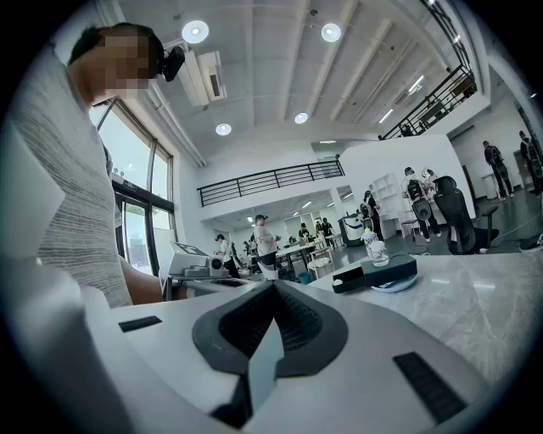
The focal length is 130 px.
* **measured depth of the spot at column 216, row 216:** 4.3 meters
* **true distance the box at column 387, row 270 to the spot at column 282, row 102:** 5.6 meters
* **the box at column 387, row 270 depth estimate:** 0.4 meters
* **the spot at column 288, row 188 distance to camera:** 4.7 meters
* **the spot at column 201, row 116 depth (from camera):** 3.4 meters
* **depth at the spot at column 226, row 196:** 4.4 meters
